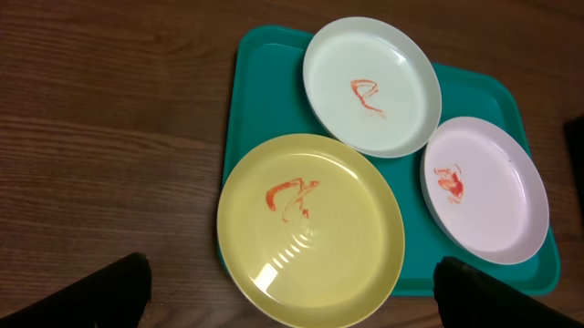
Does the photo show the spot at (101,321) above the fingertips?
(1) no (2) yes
1

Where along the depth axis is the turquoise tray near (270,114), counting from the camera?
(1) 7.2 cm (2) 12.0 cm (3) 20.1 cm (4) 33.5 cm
4

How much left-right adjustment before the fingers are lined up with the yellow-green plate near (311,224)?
1.9 cm to the right.

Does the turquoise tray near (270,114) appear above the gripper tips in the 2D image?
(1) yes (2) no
1

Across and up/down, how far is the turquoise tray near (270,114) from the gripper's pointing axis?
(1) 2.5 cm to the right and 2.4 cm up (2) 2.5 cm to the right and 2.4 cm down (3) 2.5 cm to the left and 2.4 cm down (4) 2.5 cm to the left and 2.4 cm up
3

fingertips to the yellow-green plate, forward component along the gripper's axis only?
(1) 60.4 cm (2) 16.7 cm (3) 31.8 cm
2

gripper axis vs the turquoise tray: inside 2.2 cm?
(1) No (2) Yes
1

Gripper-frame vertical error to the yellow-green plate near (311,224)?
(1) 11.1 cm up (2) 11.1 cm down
2

